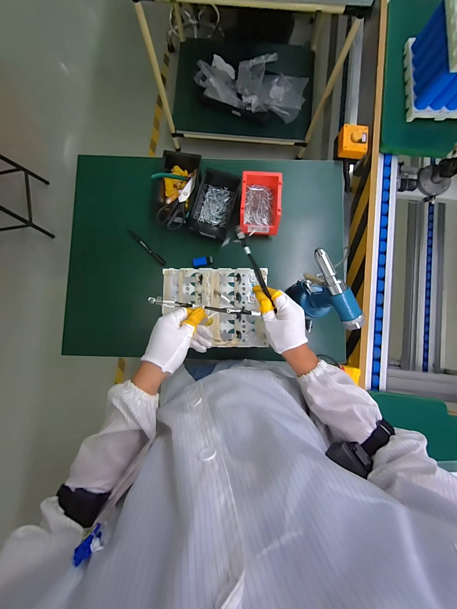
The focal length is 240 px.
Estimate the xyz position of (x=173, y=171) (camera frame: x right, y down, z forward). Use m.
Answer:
(-0.157, -0.383, 0.699)

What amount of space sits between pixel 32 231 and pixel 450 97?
7.550 feet

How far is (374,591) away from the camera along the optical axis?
0.154m

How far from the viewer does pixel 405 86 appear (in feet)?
2.442

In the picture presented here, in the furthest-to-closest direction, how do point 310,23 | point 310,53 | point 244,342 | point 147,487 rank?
point 310,23 > point 310,53 > point 244,342 > point 147,487

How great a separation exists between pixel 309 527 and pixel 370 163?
889mm

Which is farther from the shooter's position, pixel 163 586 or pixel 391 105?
pixel 391 105

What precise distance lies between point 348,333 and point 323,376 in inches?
15.17

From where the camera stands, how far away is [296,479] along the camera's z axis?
22.7 cm

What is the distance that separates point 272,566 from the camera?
0.176 m

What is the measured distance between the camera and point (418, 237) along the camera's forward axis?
3.927 ft

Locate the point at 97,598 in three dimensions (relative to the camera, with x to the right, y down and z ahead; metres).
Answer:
(-0.095, 0.214, 0.176)

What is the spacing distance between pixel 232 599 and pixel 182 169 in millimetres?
824

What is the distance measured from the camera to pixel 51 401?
4.613 ft

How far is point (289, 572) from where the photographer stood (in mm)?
172

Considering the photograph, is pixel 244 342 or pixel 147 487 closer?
pixel 147 487

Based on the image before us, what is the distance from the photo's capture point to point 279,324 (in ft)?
1.408

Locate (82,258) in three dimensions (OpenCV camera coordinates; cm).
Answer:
(-44.0, -13.7, 72.8)

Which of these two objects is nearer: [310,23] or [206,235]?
[206,235]

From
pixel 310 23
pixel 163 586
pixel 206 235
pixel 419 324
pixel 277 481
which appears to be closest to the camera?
pixel 163 586

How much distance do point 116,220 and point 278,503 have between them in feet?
2.628

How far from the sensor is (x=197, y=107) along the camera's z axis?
57.88 inches

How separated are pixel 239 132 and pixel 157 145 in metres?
0.555
